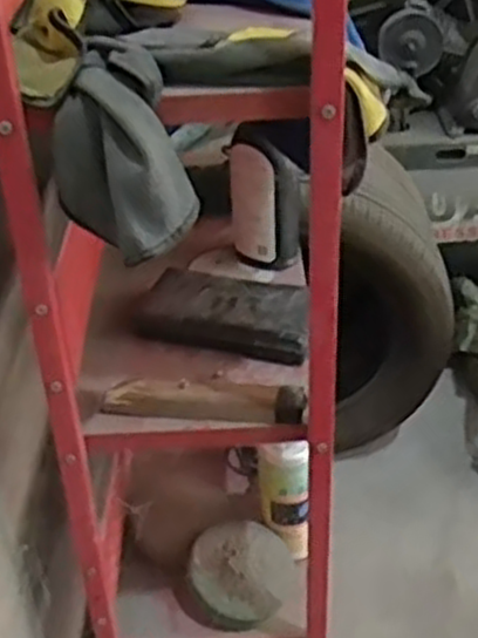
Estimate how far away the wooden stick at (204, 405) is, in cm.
99.5
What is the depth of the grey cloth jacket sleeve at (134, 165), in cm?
77.5
